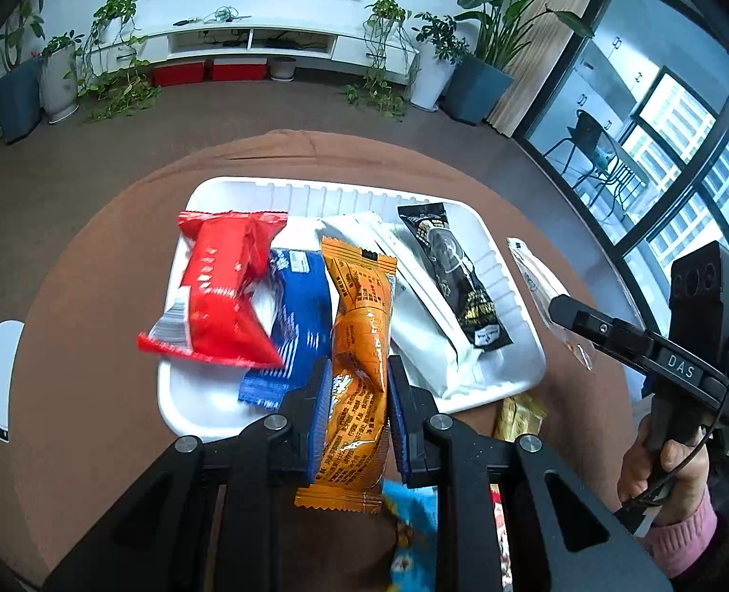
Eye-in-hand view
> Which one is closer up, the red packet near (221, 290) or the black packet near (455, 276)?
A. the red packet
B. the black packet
A.
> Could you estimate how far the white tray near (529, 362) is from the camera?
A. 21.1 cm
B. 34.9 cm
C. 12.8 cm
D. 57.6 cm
A.
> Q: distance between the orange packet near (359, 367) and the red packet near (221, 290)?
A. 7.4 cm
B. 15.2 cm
A.
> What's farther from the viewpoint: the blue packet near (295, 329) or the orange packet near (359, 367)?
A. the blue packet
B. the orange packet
A.
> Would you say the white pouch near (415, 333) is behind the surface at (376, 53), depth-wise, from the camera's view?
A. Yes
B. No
B.
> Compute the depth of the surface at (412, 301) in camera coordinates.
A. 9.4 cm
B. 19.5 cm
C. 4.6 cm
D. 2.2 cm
B.
